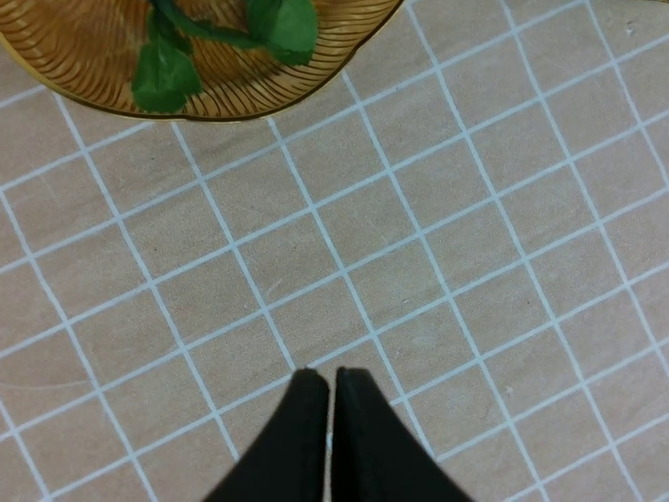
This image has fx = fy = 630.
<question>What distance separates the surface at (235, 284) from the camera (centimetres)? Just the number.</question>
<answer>34</answer>
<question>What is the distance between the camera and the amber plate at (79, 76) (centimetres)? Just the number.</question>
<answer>31</answer>
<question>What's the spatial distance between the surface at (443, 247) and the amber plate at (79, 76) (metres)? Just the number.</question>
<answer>0.21</answer>
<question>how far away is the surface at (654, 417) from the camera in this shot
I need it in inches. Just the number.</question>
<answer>14</answer>
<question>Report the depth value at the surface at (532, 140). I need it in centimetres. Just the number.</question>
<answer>36</answer>
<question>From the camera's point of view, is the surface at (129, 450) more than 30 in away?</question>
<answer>No.</answer>
